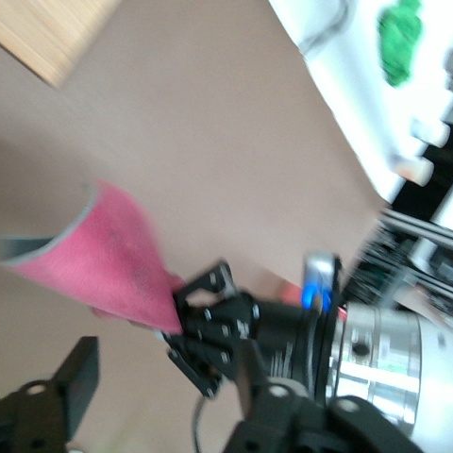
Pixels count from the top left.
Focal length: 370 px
Does the extended centerline of the gripper come within 40 millimetres of the crimson-pink cloth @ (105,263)? (Y/N)
N

Question for the scene: gripper goes 160 millimetres ahead in its facing direction — is the crimson-pink cloth still beyond it? (Y/N)
N

